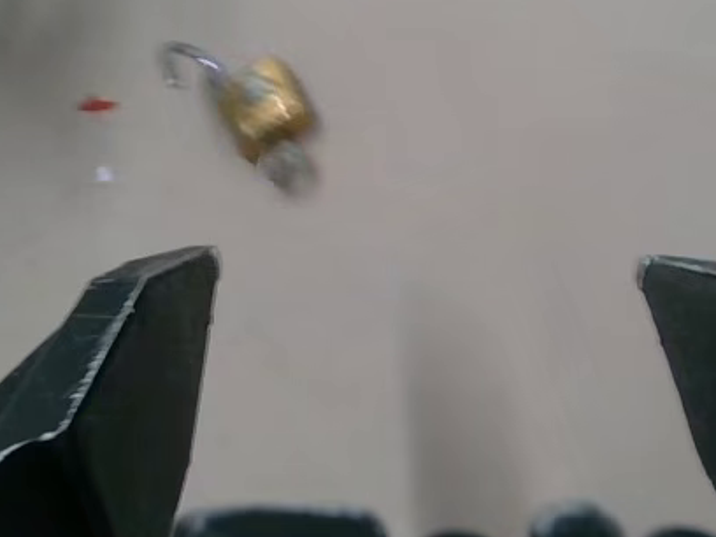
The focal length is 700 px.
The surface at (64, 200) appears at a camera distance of 8 inches.
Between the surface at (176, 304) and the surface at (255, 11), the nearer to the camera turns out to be the surface at (176, 304).
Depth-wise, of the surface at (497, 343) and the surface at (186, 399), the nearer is the surface at (186, 399).
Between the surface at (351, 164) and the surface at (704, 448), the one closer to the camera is the surface at (704, 448).
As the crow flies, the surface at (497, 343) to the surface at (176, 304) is 3 inches.
